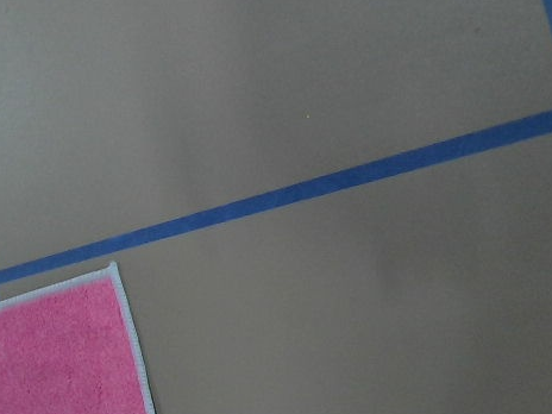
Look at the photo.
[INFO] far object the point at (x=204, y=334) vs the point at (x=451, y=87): The point at (x=204, y=334).
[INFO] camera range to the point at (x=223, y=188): 32 centimeters.
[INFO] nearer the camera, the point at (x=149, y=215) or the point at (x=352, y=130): The point at (x=352, y=130).
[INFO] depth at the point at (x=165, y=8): 34 centimeters.
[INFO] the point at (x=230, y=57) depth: 32 centimeters.
